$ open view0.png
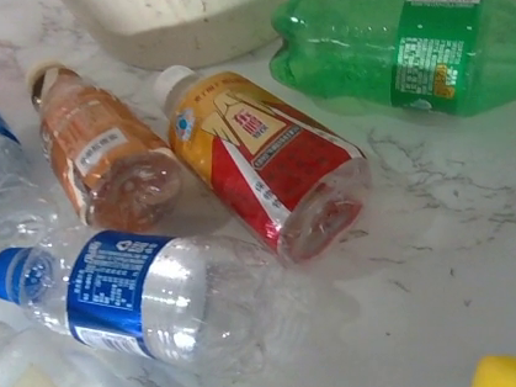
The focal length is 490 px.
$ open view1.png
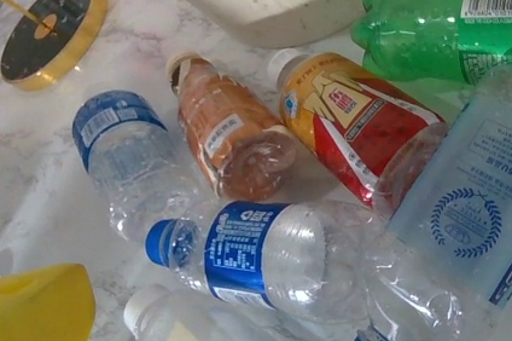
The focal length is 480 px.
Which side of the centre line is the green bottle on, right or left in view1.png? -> right
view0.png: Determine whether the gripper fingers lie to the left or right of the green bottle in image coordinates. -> left
